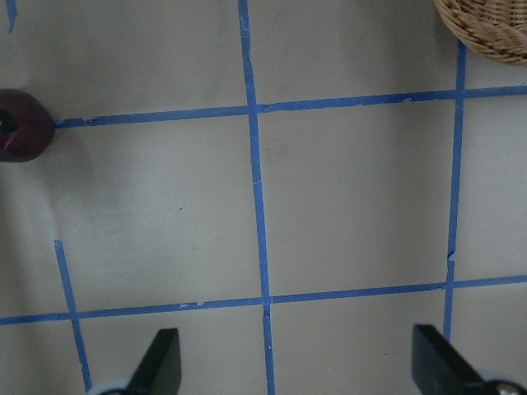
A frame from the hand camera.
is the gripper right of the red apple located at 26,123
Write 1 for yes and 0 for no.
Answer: 1
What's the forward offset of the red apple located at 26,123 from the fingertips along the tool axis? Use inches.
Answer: 8.7
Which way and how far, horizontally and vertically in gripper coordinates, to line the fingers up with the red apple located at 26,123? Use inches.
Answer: left 9.6, up 4.1
